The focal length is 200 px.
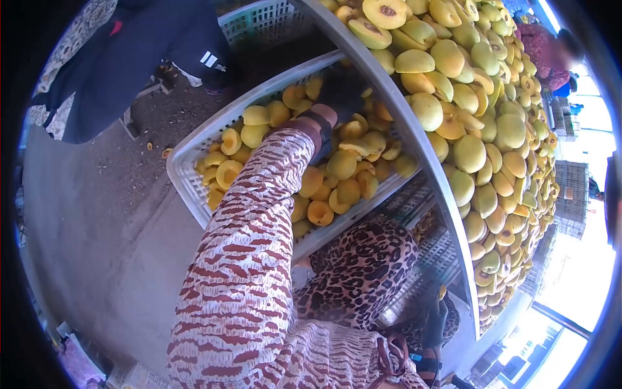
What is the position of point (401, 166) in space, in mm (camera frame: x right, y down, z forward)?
(203, -83, 448)

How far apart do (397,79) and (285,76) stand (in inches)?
8.80

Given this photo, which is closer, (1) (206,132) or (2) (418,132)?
(2) (418,132)

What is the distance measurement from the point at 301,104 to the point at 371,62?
0.819ft

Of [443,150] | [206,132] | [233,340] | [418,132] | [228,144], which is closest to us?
[233,340]

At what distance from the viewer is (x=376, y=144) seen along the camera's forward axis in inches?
16.45

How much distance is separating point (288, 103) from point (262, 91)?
71 mm

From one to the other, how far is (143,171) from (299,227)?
25.11 inches

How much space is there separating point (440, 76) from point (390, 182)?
0.938 ft

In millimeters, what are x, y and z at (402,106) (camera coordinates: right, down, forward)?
(117, -130, 234)

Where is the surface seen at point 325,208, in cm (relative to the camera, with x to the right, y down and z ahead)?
(2.0, 1.9, 46.9)

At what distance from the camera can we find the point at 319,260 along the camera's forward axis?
46.0 cm

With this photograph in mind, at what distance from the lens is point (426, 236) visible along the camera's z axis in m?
0.834

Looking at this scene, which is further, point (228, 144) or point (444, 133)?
point (228, 144)

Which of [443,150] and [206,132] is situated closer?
[443,150]

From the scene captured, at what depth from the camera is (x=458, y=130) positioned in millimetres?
259

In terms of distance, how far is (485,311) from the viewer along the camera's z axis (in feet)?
1.341

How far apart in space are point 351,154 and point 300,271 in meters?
0.472

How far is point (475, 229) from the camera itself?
30.6 centimetres

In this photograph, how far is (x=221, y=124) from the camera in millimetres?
374

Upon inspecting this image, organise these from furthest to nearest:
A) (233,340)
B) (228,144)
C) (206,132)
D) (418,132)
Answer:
(228,144)
(206,132)
(418,132)
(233,340)

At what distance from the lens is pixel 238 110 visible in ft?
1.203

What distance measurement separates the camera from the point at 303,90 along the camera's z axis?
1.409ft
